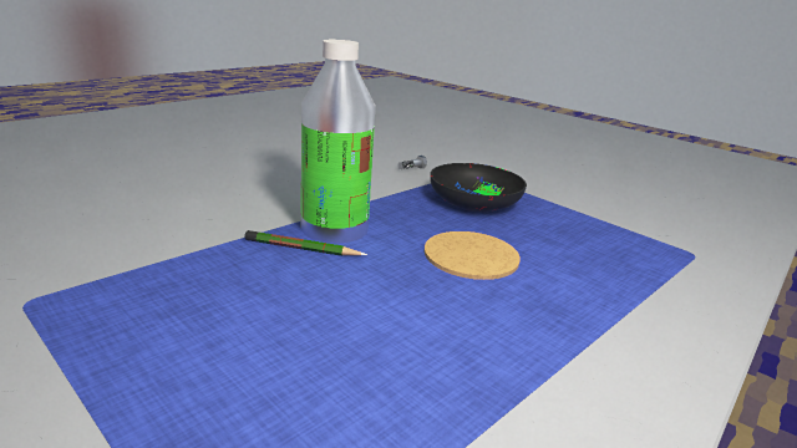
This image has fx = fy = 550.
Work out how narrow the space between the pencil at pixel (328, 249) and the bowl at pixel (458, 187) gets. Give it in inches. 5.4 inches
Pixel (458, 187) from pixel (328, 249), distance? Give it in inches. 8.8 inches
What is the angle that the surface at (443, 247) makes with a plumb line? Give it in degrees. 90 deg
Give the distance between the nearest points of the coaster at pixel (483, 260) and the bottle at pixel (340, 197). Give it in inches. 2.3 inches
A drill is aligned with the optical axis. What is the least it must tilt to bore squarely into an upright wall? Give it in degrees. 24 deg
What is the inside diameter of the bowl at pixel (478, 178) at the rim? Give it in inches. 4.1 inches
